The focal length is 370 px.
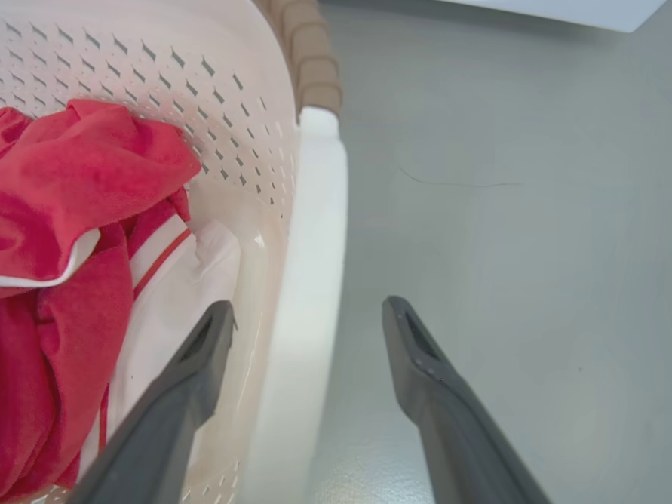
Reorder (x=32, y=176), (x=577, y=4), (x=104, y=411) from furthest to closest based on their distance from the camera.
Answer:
1. (x=577, y=4)
2. (x=104, y=411)
3. (x=32, y=176)

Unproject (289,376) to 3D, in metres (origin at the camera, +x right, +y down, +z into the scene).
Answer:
(-0.008, 0.021, 0.062)

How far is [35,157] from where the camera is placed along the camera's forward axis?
0.121 metres

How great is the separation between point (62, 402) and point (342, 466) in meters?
0.137

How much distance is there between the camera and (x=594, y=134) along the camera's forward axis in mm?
215

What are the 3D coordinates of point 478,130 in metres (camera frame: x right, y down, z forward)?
(0.081, -0.069, 0.217)

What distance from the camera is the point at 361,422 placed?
0.651 ft

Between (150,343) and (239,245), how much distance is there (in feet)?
0.201

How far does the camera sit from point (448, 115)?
219 mm

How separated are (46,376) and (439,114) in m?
0.233

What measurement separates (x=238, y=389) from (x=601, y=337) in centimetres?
18.8

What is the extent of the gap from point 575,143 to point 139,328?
0.801ft

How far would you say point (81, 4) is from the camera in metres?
0.111

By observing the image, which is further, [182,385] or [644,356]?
[644,356]

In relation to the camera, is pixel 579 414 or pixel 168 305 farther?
pixel 579 414

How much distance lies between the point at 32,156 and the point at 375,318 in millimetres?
170

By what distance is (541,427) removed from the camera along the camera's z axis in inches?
7.76

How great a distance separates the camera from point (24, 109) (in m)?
0.175

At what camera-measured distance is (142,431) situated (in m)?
0.061

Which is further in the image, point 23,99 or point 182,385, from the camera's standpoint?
point 23,99

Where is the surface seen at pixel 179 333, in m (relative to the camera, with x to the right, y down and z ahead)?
(-0.072, 0.038, 0.166)

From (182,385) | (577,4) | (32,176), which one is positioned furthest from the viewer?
(577,4)

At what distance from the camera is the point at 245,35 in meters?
0.097
